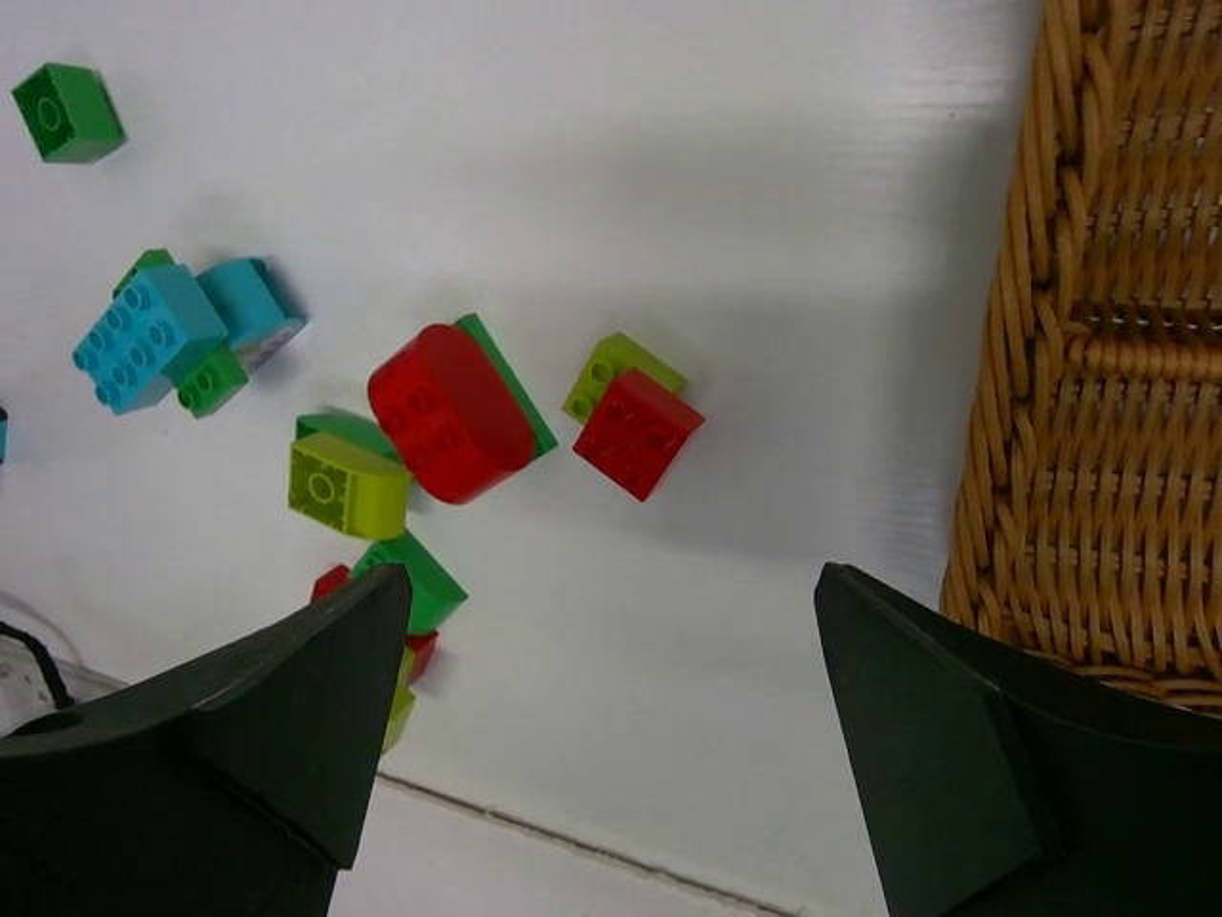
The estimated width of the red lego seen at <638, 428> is 3.0 cm.
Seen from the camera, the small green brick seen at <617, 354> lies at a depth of 26.5 cm.
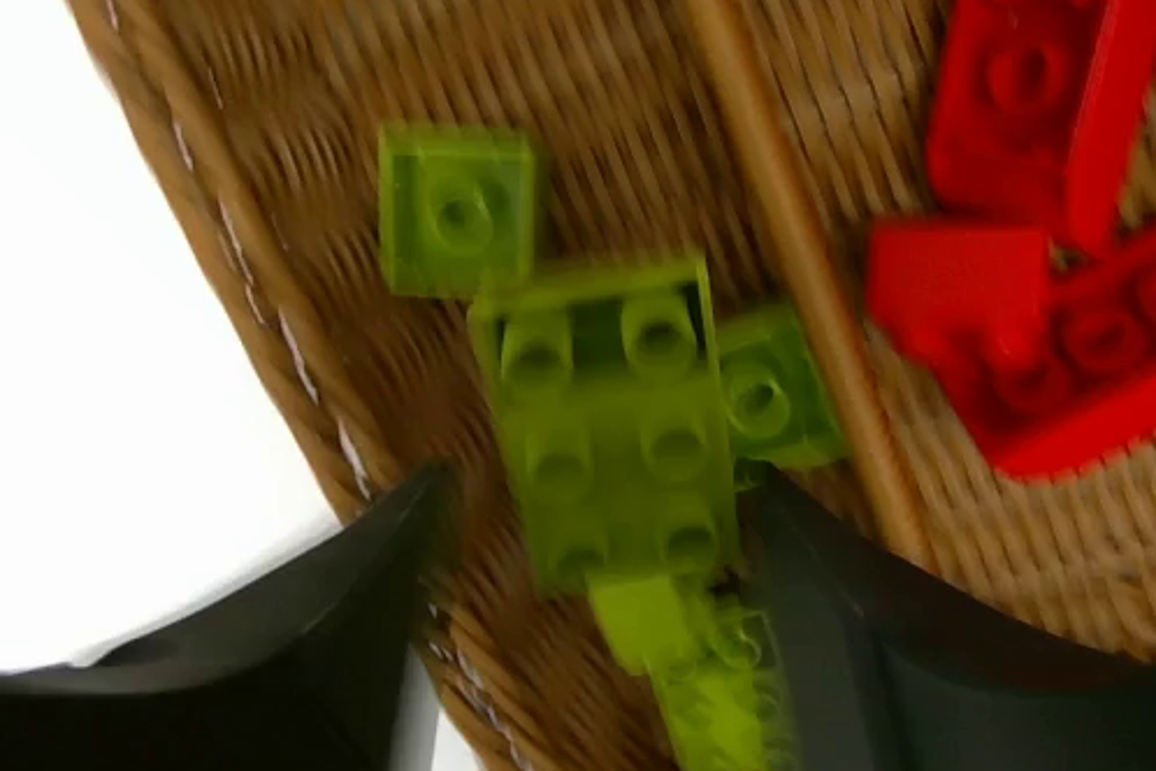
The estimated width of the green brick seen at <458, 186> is 3.3 cm.
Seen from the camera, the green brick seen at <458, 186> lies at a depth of 19.1 cm.
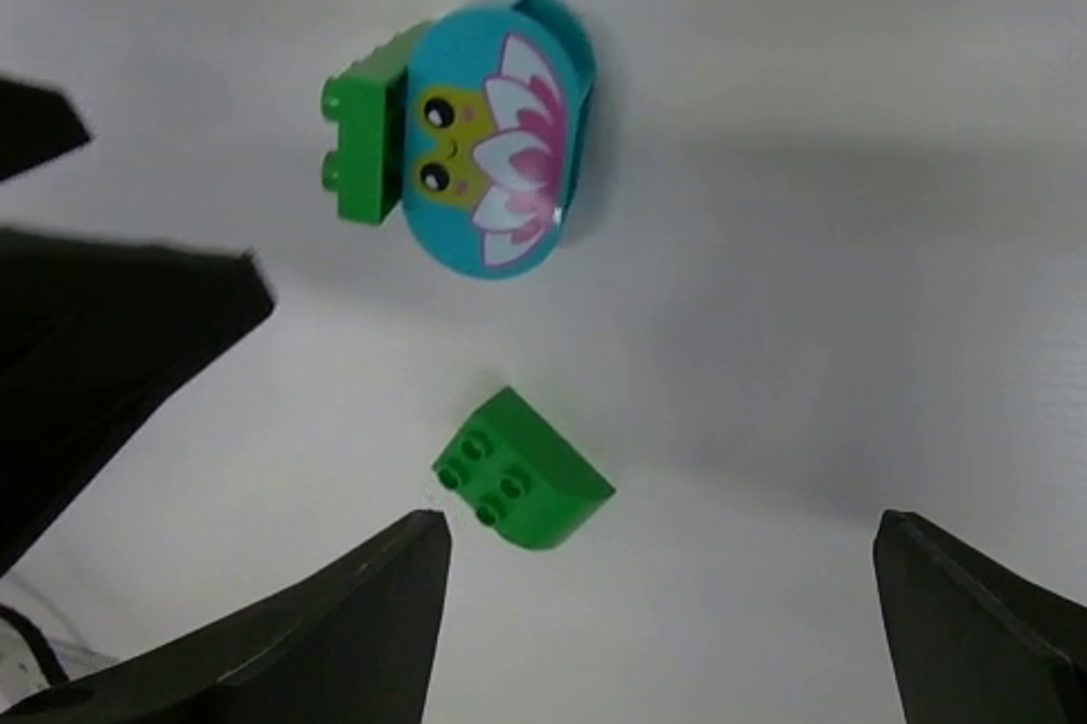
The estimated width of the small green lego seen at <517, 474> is 4.6 cm.
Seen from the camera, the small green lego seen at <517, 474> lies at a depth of 26.1 cm.
